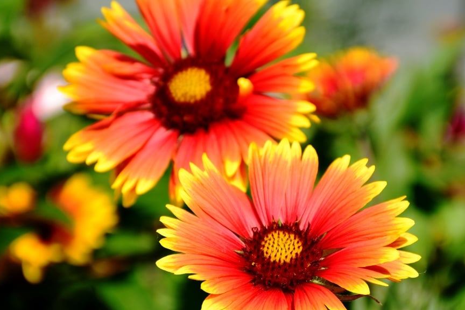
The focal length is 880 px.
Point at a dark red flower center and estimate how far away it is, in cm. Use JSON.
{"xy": [195, 96], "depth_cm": 24.6}
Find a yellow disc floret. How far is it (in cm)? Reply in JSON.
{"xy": [189, 85], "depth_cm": 24.6}
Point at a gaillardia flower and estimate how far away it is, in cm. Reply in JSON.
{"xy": [68, 232], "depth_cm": 36.0}
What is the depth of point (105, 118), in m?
0.24
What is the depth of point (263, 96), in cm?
23.9
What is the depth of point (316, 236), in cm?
22.8
